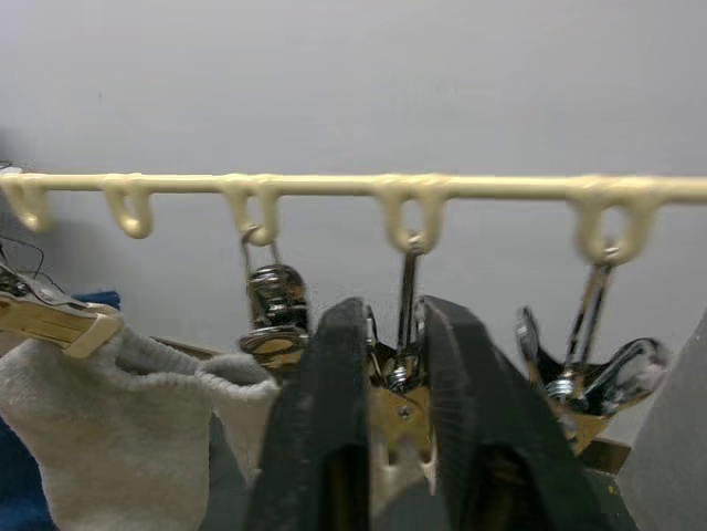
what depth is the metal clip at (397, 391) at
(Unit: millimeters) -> 113 mm
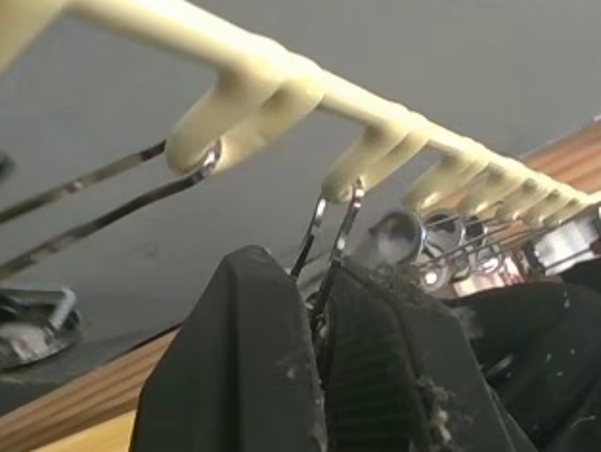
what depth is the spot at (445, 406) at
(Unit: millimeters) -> 68 mm
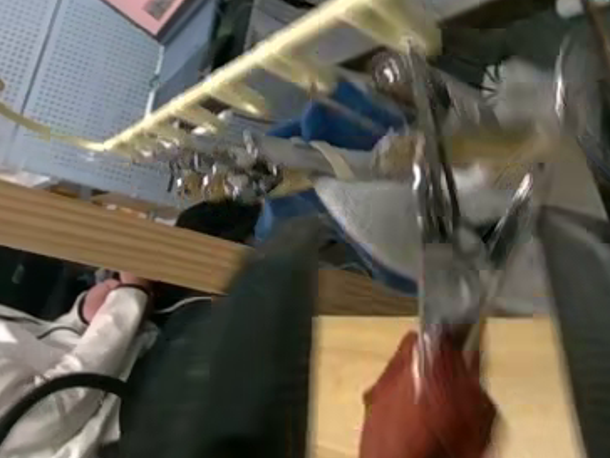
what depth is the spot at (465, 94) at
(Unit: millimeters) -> 113 mm
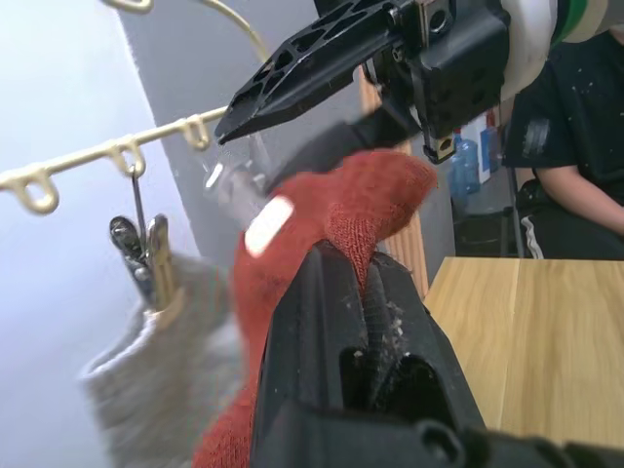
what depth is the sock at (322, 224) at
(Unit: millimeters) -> 99 mm
